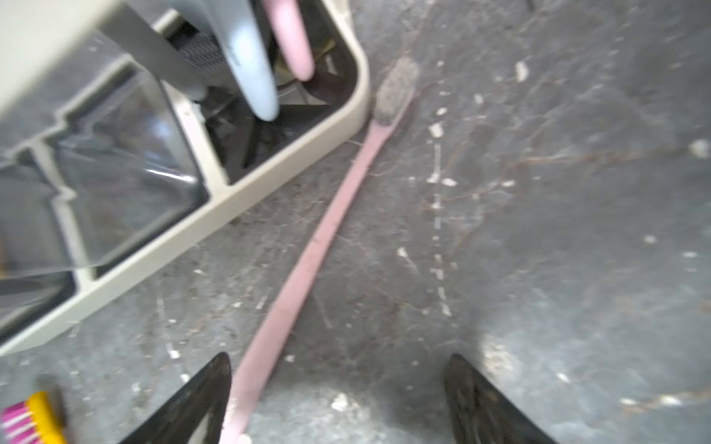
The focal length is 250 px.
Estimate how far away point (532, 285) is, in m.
0.09
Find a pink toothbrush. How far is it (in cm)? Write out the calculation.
Location: (300, 65)
Endpoints: (277, 42), (306, 33)
Apparent span = √((306 − 277)² + (42 − 33)²) = 30 px
Actual span ≈ 1.0 cm
Depth = focal length × actual span / apparent span = 250 × 1.0 / 30 = 8.3 cm
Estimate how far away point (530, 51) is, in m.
0.10
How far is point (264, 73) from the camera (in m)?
0.08
